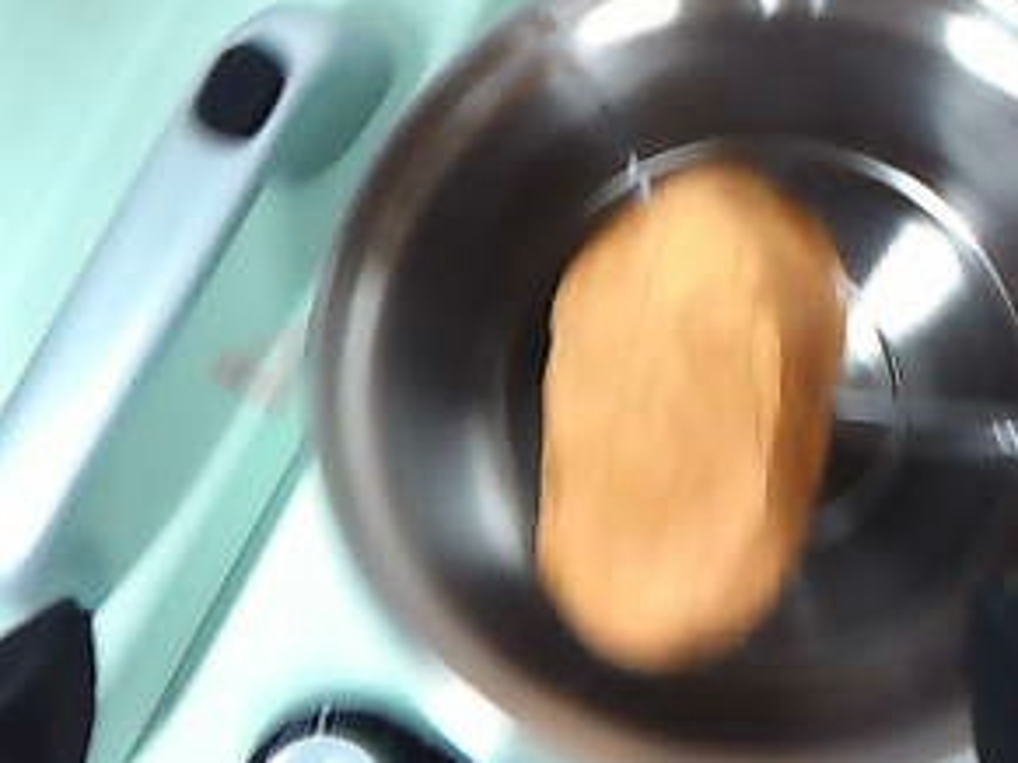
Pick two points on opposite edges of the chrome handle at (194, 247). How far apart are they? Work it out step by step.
Physical size: about 13.1 cm
Edges: (1, 596), (325, 12)
Apparent size = sqrt((325 - 1)^2 + (596 - 12)^2) = 668 px
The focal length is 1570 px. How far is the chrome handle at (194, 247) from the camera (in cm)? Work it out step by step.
Depth = focal length * physical size / apparent size = 1570 * 13.1 / 668 = 30.8 cm
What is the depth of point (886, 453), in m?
0.291
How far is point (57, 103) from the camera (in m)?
0.355
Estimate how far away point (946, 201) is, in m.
0.281
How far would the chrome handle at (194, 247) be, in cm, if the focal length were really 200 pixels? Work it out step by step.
Depth = focal length * physical size / apparent size = 200 * 13.1 / 668 = 3.9 cm
